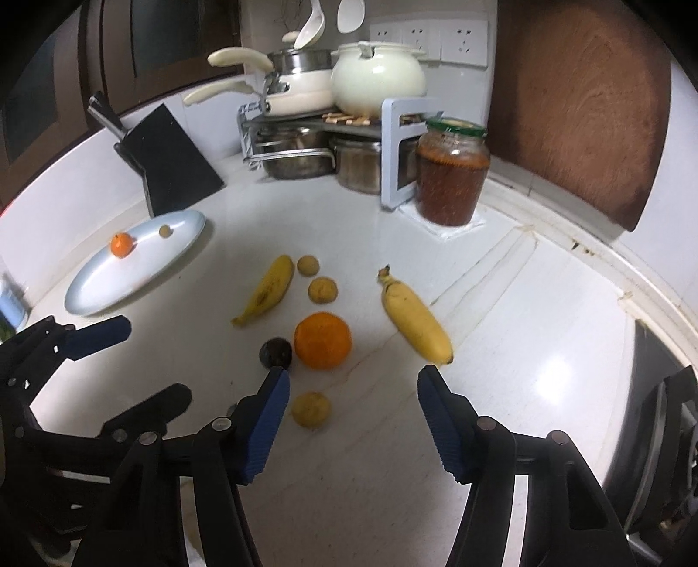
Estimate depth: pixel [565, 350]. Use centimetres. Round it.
21
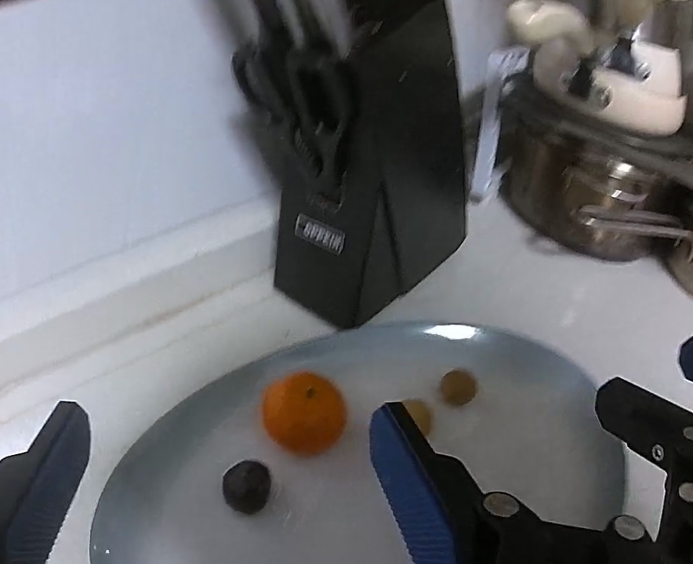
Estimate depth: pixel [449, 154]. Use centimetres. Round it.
34
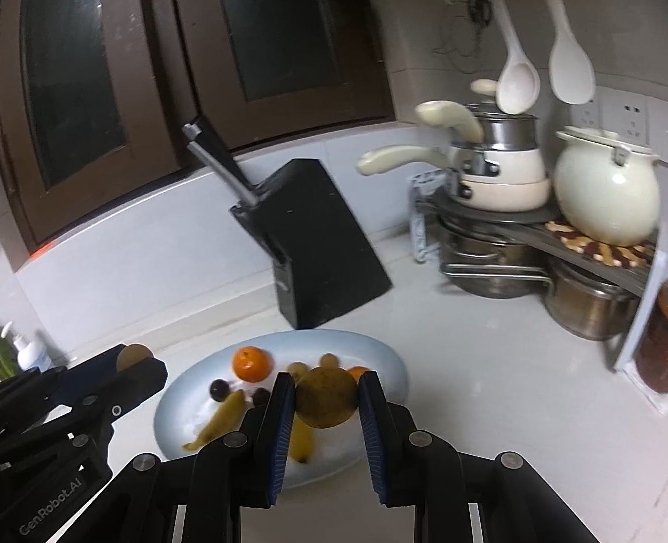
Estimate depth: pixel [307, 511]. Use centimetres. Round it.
21
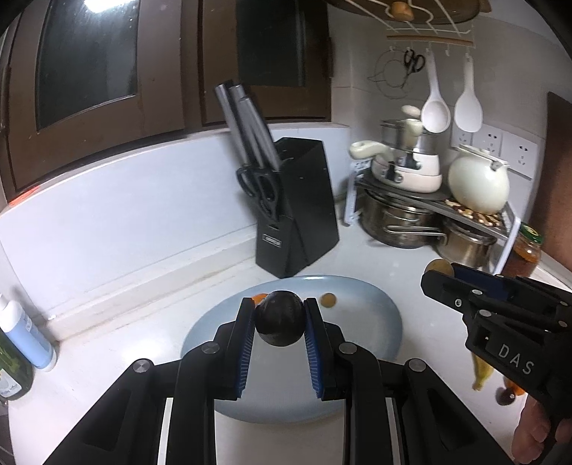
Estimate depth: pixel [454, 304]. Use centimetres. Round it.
11
